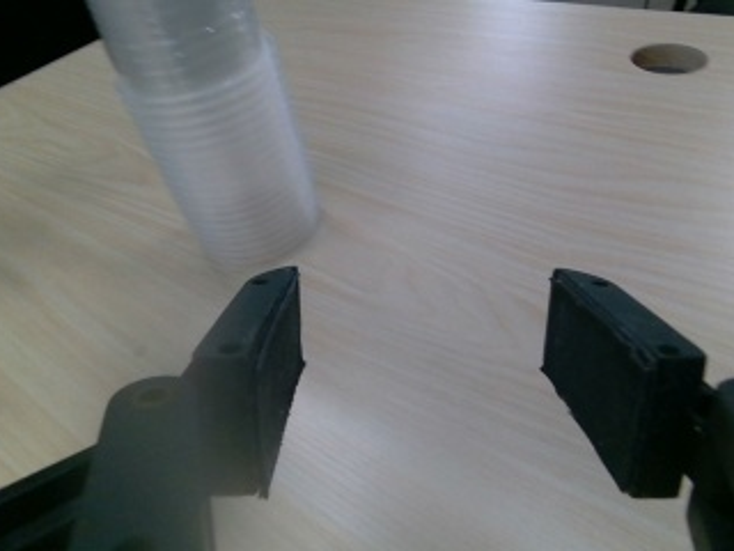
sensor-to-surface at (88, 196) distance - 33.7 cm.
measured distance the surface at (496, 359) to the surface at (200, 152) - 15.1 cm.
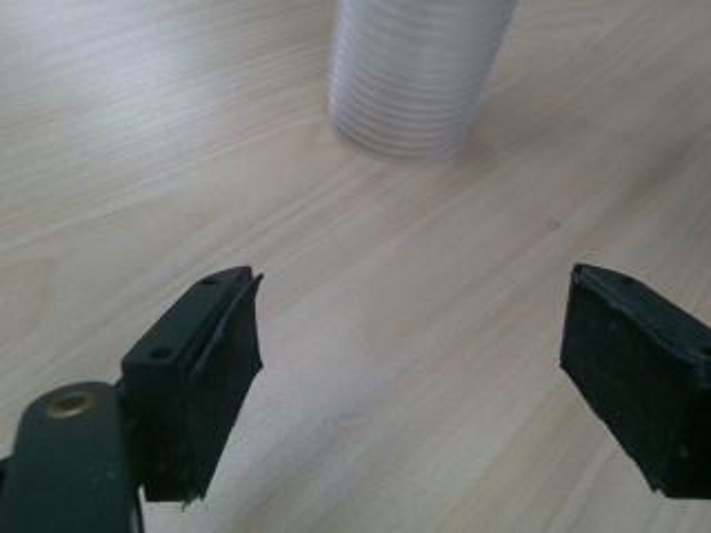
sensor-to-surface at (443, 298) distance - 18.1 cm.
measured distance the surface at (443, 298) to the surface at (285, 307) - 5.9 cm.
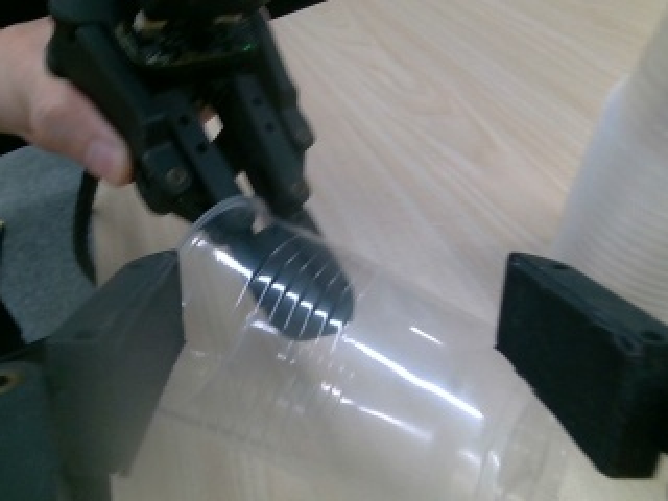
sensor-to-surface at (618, 370) distance - 7.1 cm.
measured distance the surface at (72, 99) to the surface at (618, 370) - 16.5 cm.
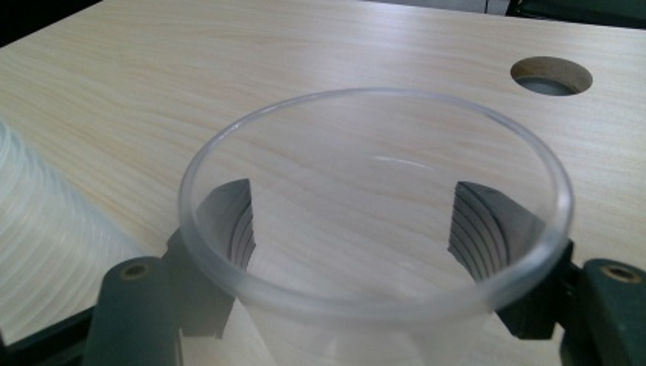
sensor-to-surface at (46, 258) distance - 9.9 cm.
measured distance the surface at (549, 285) to the surface at (633, 183) - 14.4 cm.
